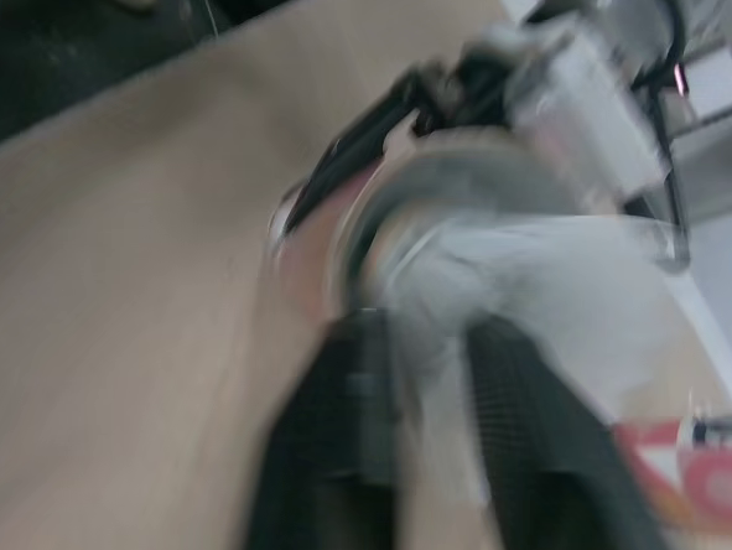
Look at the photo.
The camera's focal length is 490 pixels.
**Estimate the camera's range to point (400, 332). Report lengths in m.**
That's 0.095 m.

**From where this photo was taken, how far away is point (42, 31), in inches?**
Close to 34.4 in.

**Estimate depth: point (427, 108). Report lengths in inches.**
I'd say 6.9 in.

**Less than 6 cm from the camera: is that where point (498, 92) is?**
no

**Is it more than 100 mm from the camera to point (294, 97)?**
yes

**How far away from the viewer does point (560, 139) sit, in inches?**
That's 5.4 in.

